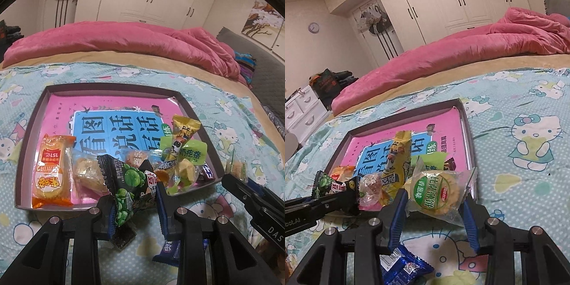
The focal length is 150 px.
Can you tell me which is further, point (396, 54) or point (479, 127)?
point (396, 54)

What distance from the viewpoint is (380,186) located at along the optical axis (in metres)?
0.204

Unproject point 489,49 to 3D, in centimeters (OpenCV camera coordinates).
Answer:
(26.3, -40.9, 53.3)

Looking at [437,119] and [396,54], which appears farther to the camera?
[396,54]

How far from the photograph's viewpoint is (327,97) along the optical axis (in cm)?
158.7

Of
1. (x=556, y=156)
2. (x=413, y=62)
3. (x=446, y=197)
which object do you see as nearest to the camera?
(x=446, y=197)

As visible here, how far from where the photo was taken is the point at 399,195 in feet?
0.343

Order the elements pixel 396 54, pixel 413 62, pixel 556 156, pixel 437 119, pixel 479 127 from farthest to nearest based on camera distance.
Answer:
pixel 396 54, pixel 413 62, pixel 437 119, pixel 479 127, pixel 556 156

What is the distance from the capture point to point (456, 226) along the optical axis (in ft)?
0.505

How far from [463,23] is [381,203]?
2.708 metres

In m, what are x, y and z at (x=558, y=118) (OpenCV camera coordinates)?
(0.228, -0.048, 0.193)

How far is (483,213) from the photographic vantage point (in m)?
0.081

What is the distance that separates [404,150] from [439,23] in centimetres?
262.7

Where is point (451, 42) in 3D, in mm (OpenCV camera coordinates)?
(103, -469, 591)

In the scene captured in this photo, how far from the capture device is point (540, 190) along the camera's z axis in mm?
136

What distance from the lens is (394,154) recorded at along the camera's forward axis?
183 millimetres

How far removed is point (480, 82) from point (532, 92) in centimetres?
15.5

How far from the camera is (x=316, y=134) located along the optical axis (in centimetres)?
53.1

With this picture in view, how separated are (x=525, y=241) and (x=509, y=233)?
1.3 centimetres

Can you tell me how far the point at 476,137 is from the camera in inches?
9.68

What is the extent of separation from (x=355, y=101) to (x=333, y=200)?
0.629 meters

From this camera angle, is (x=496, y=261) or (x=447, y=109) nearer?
(x=496, y=261)
